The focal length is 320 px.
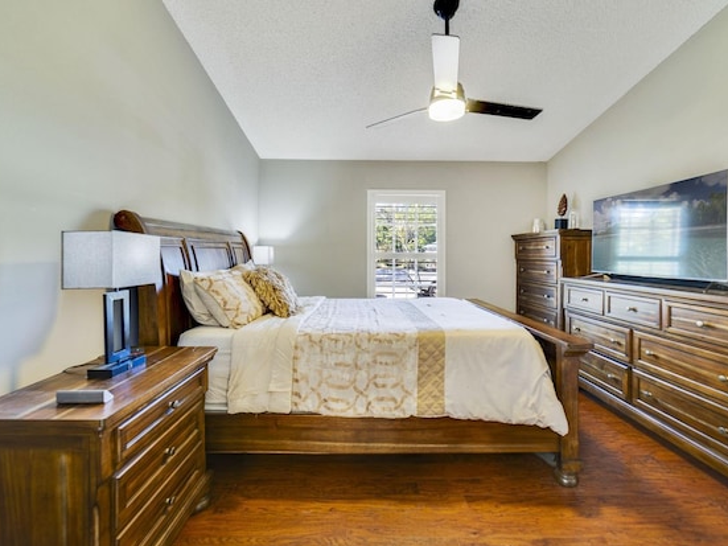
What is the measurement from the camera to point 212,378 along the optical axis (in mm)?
1722

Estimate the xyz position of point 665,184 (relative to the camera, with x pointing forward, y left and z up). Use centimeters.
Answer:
(225, -220, 65)

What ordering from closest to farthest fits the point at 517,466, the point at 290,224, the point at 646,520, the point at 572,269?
the point at 646,520
the point at 517,466
the point at 572,269
the point at 290,224

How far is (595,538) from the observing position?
136 centimetres

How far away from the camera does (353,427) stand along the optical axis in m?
1.72

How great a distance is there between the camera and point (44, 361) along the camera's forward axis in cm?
133

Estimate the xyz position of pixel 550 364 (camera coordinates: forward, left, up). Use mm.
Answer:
(1830, -1094, -532)

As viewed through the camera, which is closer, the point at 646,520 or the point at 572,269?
the point at 646,520

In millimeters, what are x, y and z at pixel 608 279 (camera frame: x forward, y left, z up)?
(2655, -2097, -55)

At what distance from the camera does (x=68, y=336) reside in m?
1.43

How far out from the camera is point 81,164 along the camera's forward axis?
1483 mm

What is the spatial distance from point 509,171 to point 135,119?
159 inches

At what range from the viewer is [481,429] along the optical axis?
1721mm

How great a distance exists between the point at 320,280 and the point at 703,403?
141 inches

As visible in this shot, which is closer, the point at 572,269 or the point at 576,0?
the point at 576,0

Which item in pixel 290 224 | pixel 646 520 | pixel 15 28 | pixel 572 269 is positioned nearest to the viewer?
pixel 15 28

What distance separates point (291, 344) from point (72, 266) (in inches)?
37.2

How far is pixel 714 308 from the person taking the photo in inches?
65.4

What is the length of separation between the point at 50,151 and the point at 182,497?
155cm

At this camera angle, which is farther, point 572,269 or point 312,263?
point 312,263

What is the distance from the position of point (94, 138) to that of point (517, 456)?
2857 millimetres

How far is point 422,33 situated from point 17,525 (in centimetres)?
299

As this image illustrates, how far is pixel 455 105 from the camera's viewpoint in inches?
79.3
